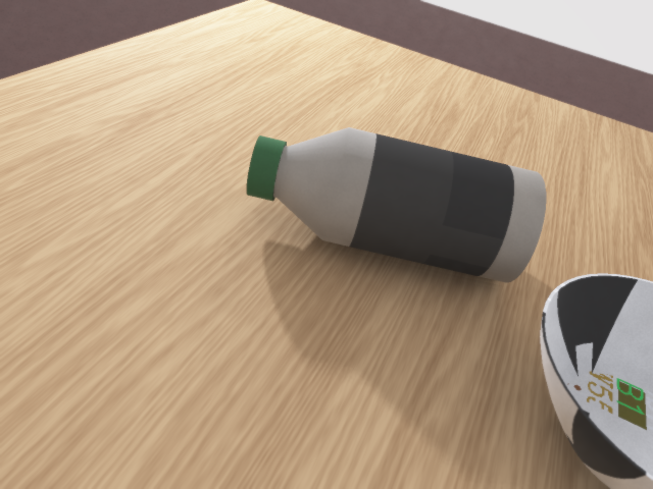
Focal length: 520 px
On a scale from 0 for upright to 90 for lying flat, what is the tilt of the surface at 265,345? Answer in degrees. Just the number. 90
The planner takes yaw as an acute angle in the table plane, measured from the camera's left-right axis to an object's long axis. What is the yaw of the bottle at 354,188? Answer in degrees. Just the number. 7
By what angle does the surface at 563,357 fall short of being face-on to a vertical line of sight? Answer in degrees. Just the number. 53
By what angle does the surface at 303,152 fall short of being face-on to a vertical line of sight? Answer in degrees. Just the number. 35
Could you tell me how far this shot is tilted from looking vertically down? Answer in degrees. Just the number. 52
